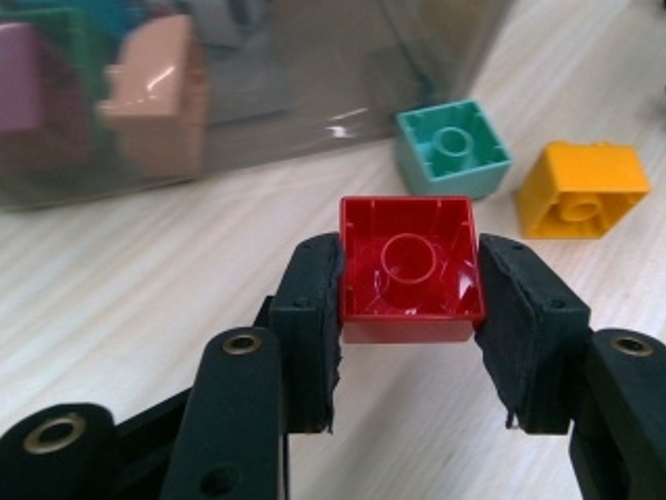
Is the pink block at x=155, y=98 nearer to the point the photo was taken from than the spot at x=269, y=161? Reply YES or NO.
YES
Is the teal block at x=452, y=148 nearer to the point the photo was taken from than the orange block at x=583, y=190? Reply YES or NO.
NO
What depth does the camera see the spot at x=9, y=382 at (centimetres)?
~14.3 centimetres
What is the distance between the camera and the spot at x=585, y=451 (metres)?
~0.065 metres
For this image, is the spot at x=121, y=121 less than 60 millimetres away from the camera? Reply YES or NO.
NO
